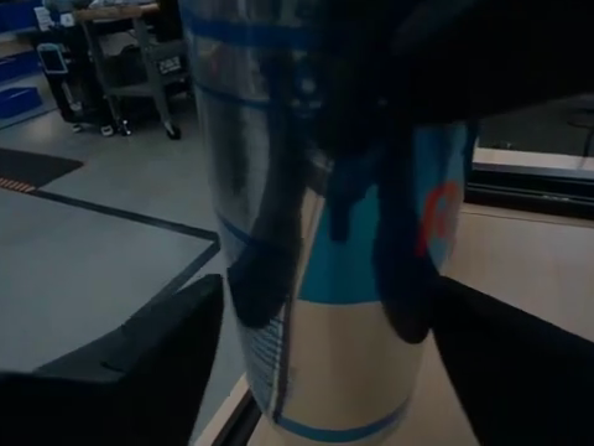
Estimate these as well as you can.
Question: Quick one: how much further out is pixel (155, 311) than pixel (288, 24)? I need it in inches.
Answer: Around 1.0 inches deeper.

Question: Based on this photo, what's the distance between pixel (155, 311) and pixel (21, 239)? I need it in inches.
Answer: The distance is about 102.4 inches.

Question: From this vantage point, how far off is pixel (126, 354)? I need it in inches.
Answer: Roughly 2.5 inches.

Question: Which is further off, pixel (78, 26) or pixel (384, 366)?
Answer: Pixel (78, 26).

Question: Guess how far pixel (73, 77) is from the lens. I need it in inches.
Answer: Around 130.5 inches.

